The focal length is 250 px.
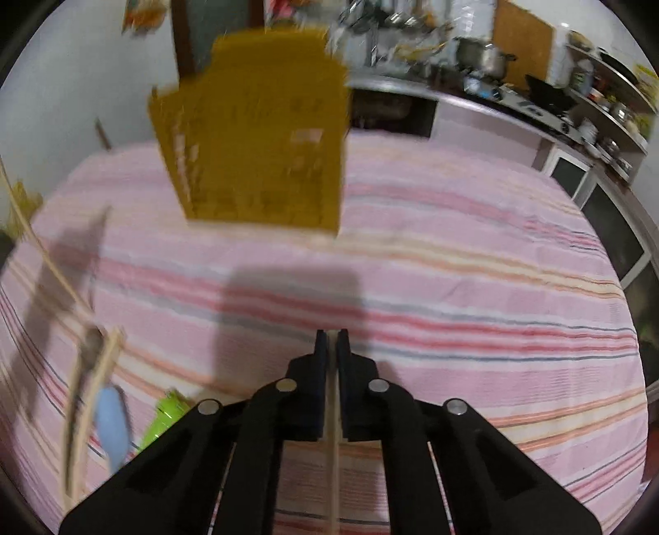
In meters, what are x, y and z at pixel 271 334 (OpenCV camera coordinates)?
(-0.038, 0.042, 0.158)

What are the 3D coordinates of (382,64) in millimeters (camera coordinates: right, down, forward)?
(258, -1029, 940)

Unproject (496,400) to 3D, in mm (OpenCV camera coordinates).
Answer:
(110, 86, 125)

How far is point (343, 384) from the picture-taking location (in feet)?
0.276

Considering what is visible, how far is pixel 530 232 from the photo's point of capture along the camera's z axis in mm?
222

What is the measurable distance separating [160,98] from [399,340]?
24.8 cm

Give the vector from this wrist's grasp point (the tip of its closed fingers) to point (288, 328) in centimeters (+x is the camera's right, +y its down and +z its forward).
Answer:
(-2.8, 0.1, 3.2)

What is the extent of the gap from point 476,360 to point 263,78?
0.759ft

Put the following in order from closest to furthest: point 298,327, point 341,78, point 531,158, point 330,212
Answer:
point 341,78
point 298,327
point 330,212
point 531,158

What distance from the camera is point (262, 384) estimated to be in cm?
13.9

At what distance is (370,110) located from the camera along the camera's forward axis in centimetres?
84.1

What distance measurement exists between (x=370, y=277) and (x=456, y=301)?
2.68 inches

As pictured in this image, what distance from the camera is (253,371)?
0.469 ft

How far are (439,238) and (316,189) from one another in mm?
116

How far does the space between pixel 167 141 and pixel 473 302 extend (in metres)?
0.278

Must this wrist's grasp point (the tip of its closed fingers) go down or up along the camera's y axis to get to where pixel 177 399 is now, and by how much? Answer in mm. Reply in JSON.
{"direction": "down", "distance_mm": 43}

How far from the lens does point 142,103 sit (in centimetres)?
103.4

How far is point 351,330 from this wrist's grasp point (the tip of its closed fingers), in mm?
34

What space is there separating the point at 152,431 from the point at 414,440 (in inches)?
6.03

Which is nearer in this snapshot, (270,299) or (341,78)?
(341,78)

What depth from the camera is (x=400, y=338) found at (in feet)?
0.516

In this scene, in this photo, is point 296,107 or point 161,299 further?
point 161,299

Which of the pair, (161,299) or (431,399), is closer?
(431,399)

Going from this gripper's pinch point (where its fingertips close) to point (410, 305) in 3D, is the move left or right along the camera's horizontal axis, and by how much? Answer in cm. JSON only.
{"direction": "right", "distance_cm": 5.5}

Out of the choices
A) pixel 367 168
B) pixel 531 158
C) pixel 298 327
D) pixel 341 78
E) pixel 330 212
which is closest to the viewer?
pixel 341 78

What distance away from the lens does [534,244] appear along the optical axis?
211mm

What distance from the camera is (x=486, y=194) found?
25.6 centimetres
